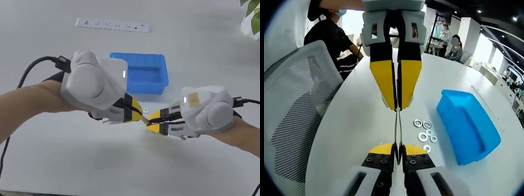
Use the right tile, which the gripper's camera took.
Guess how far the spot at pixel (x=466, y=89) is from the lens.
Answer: ~33.6 centimeters.
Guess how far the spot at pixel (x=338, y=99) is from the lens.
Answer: ~21.0 centimeters.
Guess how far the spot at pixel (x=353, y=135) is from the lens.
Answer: ~14.8 centimeters.
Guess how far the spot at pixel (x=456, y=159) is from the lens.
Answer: ~12.1 centimeters.
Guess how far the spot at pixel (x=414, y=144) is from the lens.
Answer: ~14.7 centimeters.
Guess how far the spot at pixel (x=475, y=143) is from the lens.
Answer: ~14.1 centimeters.
